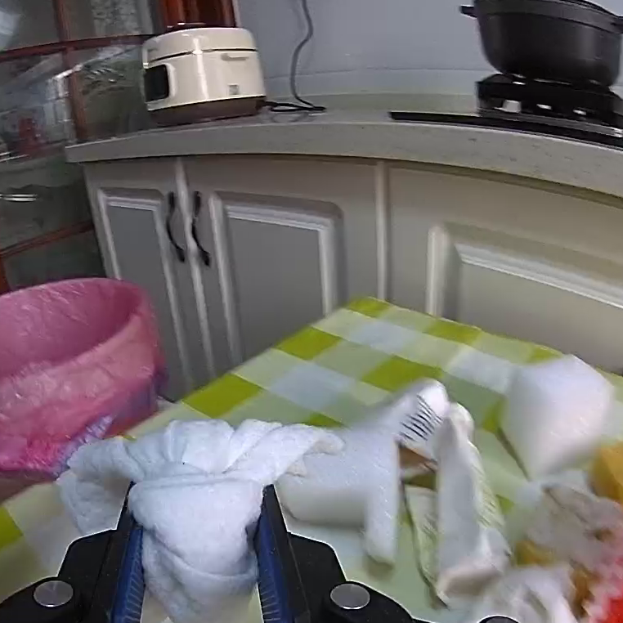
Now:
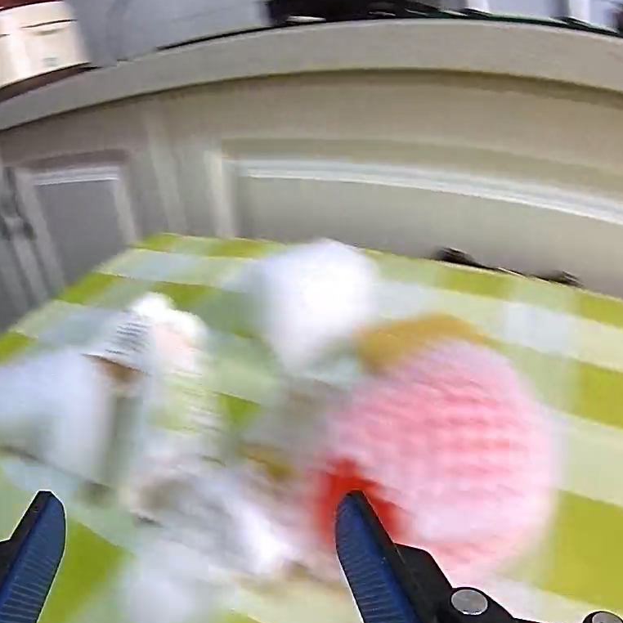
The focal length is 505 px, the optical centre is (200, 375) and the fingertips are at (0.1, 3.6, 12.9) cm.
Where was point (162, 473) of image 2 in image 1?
[488, 567]
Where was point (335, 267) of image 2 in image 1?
[588, 389]
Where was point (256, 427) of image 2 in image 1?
[533, 527]
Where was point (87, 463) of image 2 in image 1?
[394, 545]
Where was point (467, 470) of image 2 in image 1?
out of view
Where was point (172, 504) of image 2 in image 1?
[492, 594]
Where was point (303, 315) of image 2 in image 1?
[558, 427]
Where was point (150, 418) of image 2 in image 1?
[472, 513]
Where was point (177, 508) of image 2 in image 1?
[497, 597]
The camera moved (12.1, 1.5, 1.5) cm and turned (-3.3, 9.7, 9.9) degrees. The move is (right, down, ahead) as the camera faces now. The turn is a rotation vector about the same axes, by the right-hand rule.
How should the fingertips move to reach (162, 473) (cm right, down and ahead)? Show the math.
Same point in image 1: (488, 567)
Lens distortion: too large to triangulate
Depth ≈ 20.5 cm
Right of the camera = (x − centre x) × depth / focal length = (162 − 200) × 20.5 / 505 = -1.5 cm
Down from the camera = (y − centre y) × depth / focal length = (473 − 375) × 20.5 / 505 = 4.0 cm
From the fingertips = (right, down, depth) − fingertips = (-1.5, 4.0, 20.5) − (0.1, 3.6, 12.9) = (-1.6, 0.4, 7.6) cm
If I closed now, would that point be between the fingertips? no
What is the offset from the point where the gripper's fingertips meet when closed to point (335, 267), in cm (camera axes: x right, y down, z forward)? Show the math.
Same point in image 1: (588, 389)
Lens distortion: too large to triangulate
Depth ≈ 27.4 cm
Right of the camera ≈ 7.7 cm
Down from the camera ≈ -6.1 cm
From the fingertips = (right, down, depth) − fingertips = (7.7, -6.1, 27.4) − (0.1, 3.6, 12.9) = (7.6, -9.7, 14.5) cm
If I closed now, would that point be between the fingertips? no
